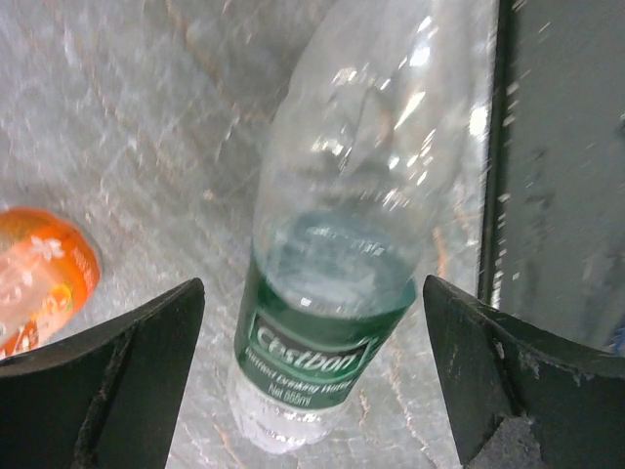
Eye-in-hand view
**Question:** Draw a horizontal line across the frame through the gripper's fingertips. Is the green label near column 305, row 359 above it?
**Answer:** no

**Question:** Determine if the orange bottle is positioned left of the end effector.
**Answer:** yes

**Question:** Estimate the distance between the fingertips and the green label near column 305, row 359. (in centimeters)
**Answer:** approx. 3.1 cm

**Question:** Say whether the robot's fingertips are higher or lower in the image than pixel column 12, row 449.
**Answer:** higher

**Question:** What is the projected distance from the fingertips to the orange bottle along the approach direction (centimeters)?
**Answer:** approx. 2.6 cm

